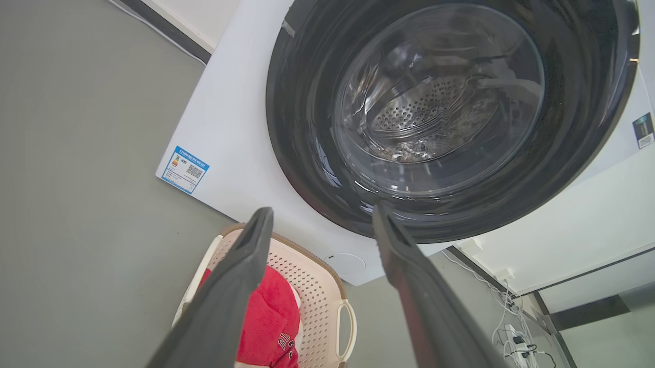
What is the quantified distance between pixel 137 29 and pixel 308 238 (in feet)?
2.824

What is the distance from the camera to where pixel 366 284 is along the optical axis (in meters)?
0.799

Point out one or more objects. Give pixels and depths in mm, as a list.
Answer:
- basket (312,291): 558 mm

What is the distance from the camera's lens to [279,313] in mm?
460

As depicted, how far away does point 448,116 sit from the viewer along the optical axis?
401 millimetres

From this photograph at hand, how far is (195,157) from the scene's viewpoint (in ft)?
1.558

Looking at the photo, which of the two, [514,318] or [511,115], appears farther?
[514,318]

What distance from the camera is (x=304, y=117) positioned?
379 millimetres

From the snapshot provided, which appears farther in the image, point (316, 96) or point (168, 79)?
point (168, 79)

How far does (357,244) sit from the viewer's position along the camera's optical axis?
1.988ft

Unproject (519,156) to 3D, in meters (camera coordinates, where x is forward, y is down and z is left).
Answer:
(0.392, -0.032, -0.310)

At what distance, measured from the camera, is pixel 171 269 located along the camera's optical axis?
461 mm

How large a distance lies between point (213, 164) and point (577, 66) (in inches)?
22.64

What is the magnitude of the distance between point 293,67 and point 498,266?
66.63 inches

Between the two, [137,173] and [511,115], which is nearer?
[511,115]

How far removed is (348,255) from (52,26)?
37.64 inches

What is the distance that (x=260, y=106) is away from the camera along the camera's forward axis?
0.393 m

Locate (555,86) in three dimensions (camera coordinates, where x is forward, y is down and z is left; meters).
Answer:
(0.319, -0.120, -0.306)
